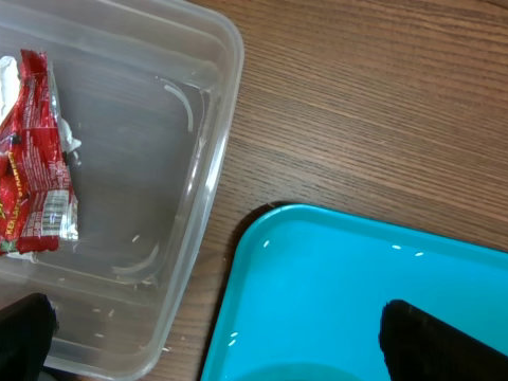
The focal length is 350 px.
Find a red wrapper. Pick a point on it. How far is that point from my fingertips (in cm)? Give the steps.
Where the fingertips would meet: pixel (214, 313), depth ~ 9.5 cm
Red wrapper: pixel (22, 204), depth ~ 22.5 cm
Forward = object depth - fingertip depth = 22.5 - 9.5 = 13.0 cm
Right of the fingertips ~ -12.7 cm
Down from the fingertips ~ -2.5 cm
Distance = sqrt(forward**2 + right**2 + down**2) = sqrt(13.0**2 + (-12.7)**2 + (-2.5)**2) = 18.3 cm
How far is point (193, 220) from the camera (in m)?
0.262
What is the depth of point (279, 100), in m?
0.268
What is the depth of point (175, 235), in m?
0.267
